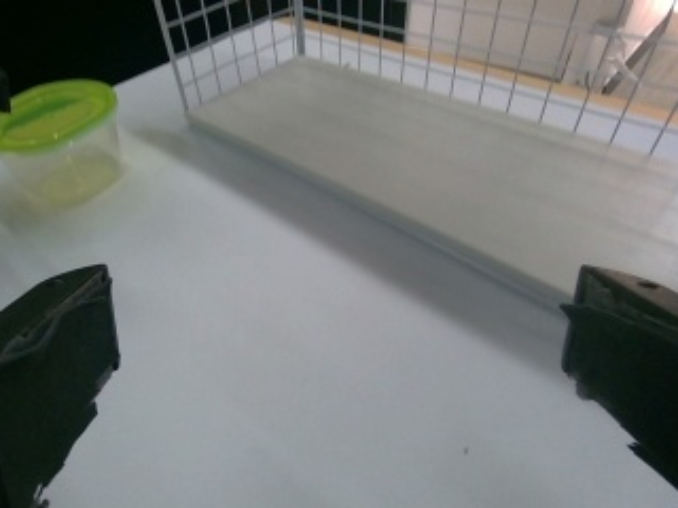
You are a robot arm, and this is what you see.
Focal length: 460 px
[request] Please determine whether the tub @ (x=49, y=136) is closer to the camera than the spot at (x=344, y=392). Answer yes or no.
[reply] No
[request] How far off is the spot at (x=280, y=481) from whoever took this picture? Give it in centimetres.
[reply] Approx. 20.0 cm
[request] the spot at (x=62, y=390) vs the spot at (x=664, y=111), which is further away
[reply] The spot at (x=664, y=111)
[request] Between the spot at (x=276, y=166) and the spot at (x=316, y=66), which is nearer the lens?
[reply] The spot at (x=276, y=166)
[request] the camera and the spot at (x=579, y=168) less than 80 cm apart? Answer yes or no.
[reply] Yes
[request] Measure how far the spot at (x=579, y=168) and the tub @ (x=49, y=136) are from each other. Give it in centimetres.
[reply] Approx. 36.5 cm
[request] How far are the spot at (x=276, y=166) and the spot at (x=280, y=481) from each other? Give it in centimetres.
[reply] Approx. 23.3 cm
